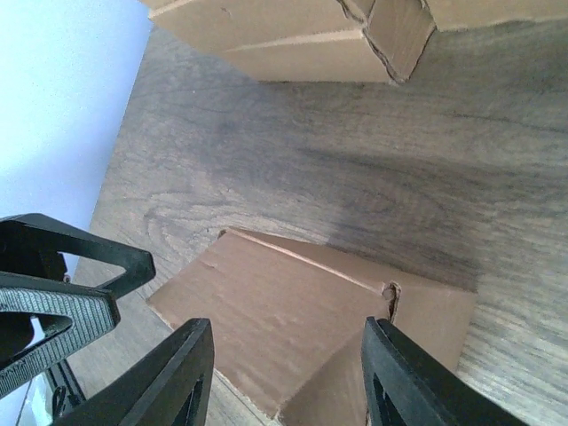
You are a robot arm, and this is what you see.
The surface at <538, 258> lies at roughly 181 mm from the camera.
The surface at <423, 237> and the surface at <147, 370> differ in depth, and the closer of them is the surface at <147, 370>.
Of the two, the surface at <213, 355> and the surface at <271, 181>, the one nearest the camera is the surface at <213, 355>.
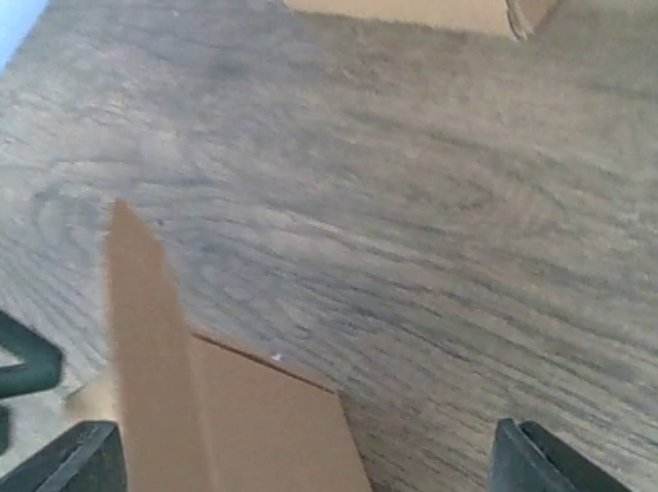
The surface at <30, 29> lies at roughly 668 mm from the camera.
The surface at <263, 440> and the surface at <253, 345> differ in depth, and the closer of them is the surface at <263, 440>.
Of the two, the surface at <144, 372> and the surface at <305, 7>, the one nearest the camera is the surface at <144, 372>.
